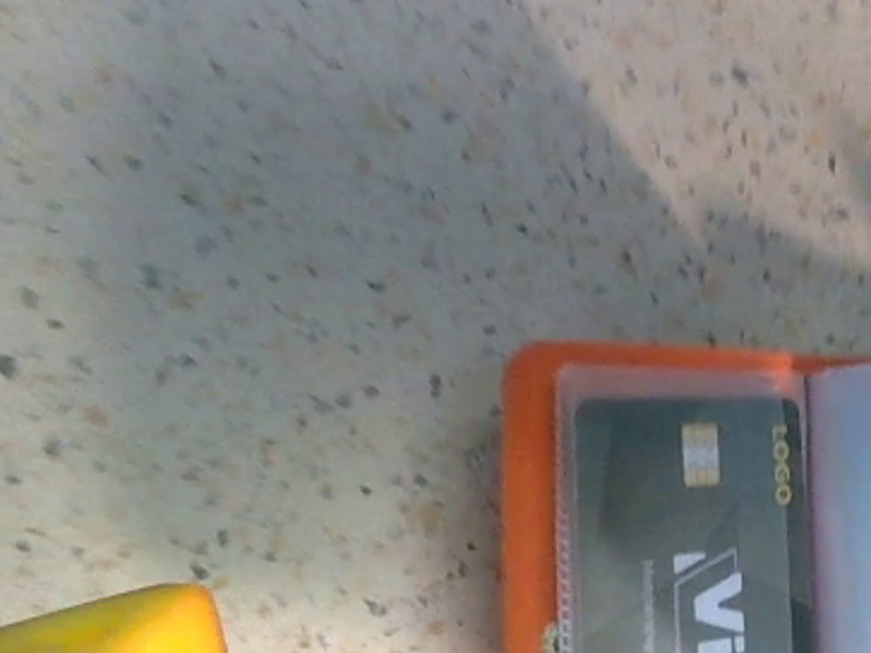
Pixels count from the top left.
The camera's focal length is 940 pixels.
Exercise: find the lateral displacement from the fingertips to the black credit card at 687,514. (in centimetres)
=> right 1.8
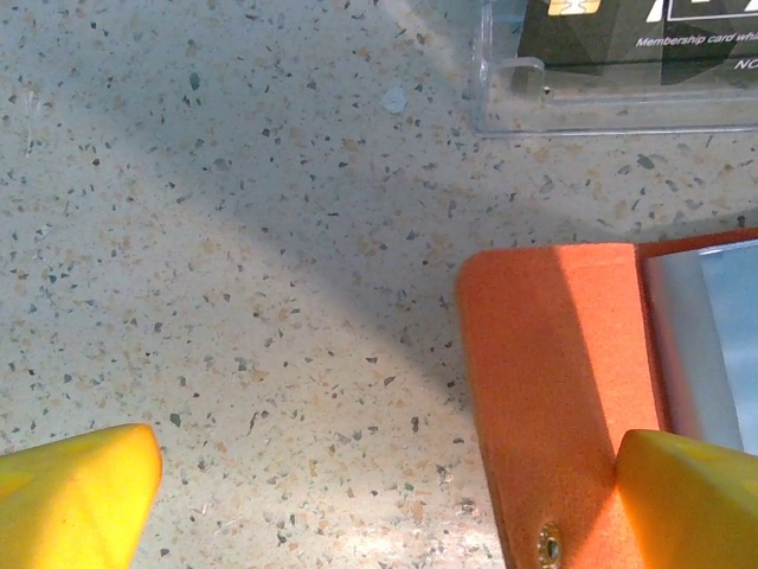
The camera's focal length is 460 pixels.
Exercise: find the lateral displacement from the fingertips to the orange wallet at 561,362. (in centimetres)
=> right 3.9
